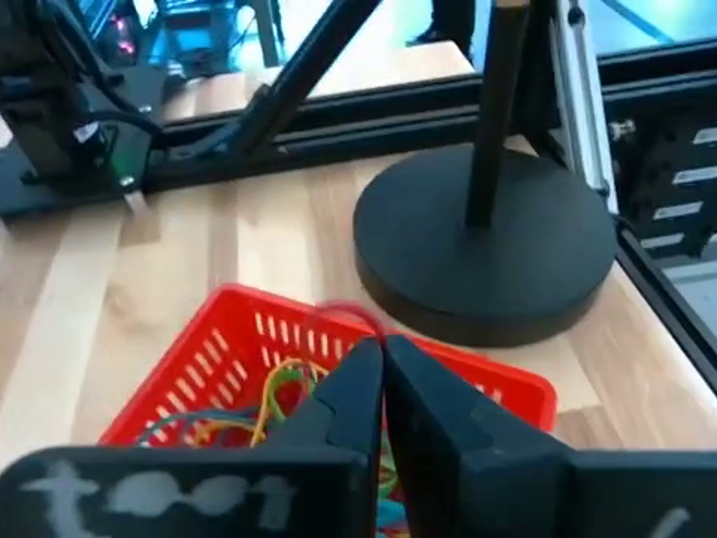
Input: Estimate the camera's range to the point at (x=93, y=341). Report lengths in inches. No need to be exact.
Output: 11 in
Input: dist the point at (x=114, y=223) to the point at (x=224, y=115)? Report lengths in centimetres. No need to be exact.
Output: 13 cm
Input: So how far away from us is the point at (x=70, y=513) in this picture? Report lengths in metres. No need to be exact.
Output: 0.04 m
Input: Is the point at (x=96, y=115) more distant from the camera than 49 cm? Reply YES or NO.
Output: NO
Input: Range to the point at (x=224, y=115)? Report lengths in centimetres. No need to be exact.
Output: 42 cm
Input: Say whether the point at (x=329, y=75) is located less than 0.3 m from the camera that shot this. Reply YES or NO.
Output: NO
